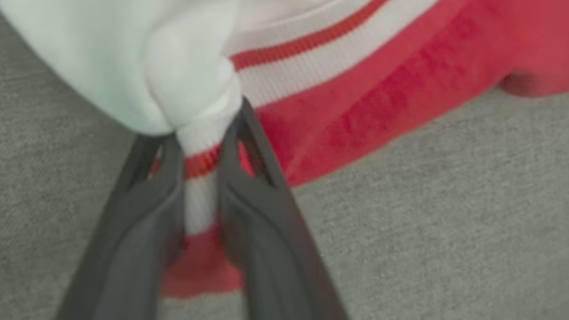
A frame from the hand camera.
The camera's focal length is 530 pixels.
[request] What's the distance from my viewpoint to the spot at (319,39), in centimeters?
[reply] around 10.7 cm
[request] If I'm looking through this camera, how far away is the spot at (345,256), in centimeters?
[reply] around 16.1 cm
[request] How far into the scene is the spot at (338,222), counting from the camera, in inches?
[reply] around 6.2 in
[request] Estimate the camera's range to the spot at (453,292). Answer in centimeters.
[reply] around 18.4 cm
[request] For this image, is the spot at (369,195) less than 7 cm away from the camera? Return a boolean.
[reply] false
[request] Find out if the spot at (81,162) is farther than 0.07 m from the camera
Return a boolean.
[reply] true
